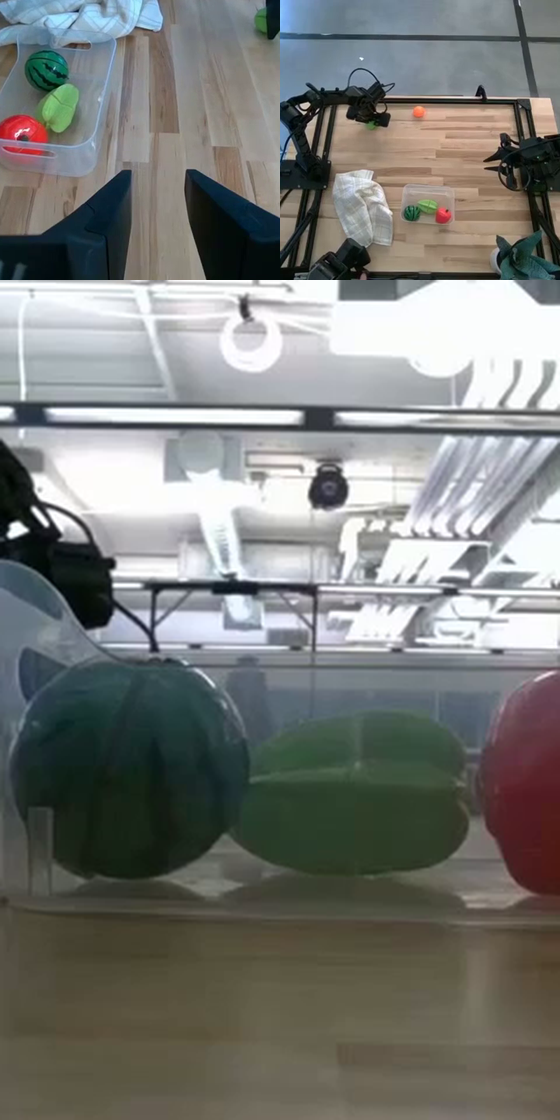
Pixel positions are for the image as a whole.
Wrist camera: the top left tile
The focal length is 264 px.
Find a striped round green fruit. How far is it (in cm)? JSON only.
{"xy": [46, 70], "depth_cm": 36.1}
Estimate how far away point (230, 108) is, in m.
0.409
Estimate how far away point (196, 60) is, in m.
0.472
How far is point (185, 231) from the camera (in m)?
0.297
